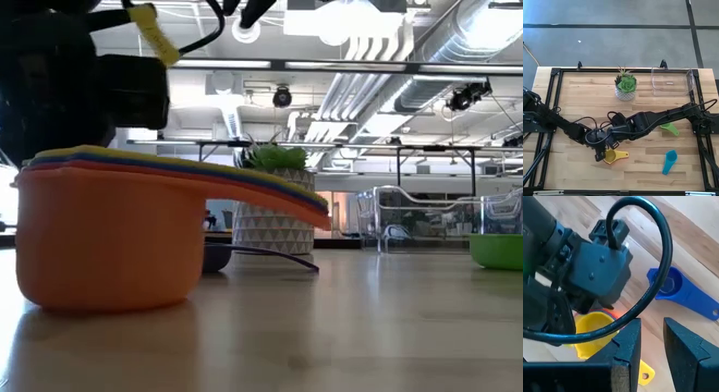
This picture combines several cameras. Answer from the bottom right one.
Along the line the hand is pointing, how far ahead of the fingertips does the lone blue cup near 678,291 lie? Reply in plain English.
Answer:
It's 169 millimeters.
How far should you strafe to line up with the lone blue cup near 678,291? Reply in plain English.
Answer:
It comes to 54 millimeters right.
